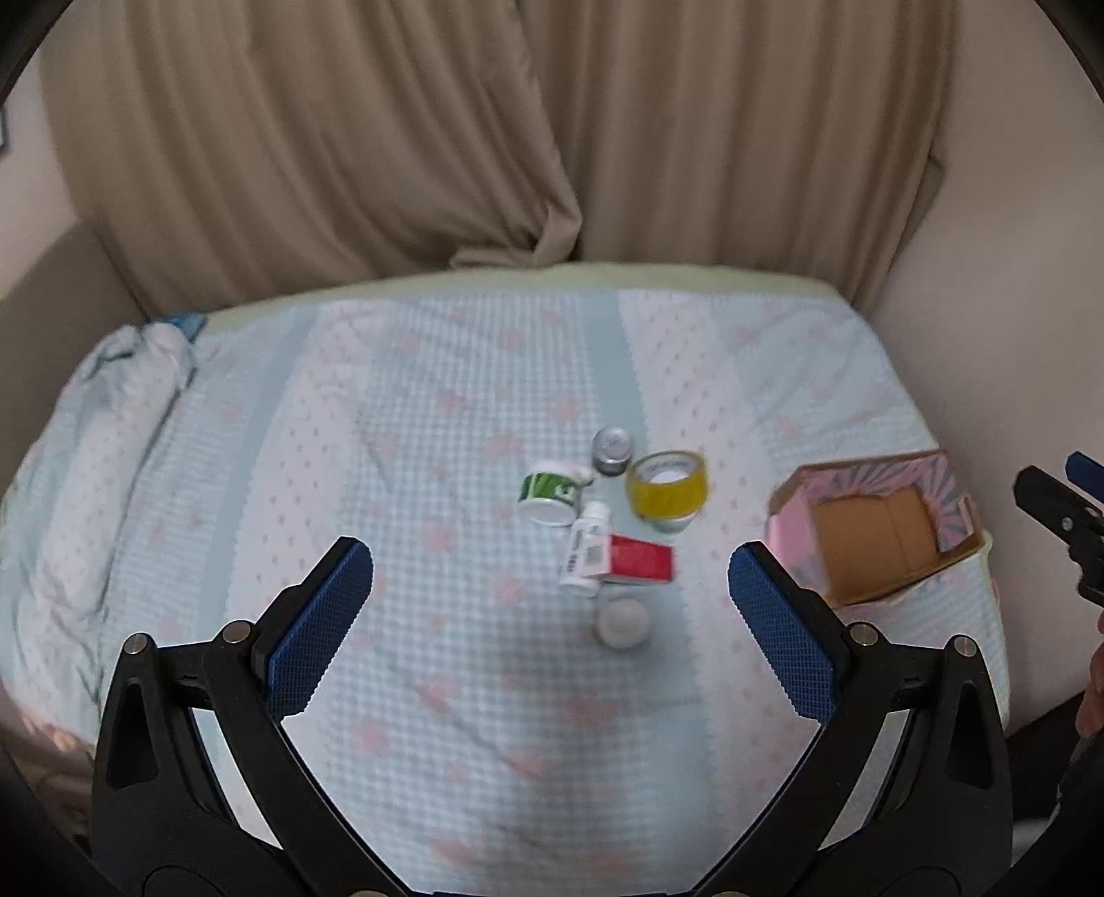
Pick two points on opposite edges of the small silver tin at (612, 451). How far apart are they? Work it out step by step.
Actual size ≈ 6.9 cm
Edge pixels: (612, 427), (612, 477)
Size in the image = 477 − 427 = 50 px
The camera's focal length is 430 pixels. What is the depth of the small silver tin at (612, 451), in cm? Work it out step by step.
Distance = focal length × actual size / size in the image = 430 × 6.9 / 50 = 59.3 cm
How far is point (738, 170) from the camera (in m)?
0.71
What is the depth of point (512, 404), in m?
0.66
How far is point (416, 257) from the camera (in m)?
0.84
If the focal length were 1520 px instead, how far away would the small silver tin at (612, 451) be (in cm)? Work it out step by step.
Distance = focal length × actual size / size in the image = 1520 × 6.9 / 50 = 209.8 cm
